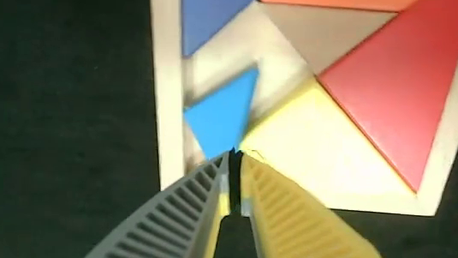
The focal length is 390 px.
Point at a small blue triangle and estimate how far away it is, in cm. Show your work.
Location: (222, 113)
Endpoints: (216, 89), (244, 133)
Size in pixels = √((244 - 216)² + (133 - 89)²) = 52 px
True size ≈ 2.2 cm
Depth = focal length · true size / size in pixels = 390 · 2.2 / 52 = 16.5 cm
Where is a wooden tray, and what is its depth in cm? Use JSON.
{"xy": [166, 75], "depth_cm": 15.0}
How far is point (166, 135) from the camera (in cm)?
16.3
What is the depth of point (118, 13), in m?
0.15
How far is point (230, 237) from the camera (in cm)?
19.3
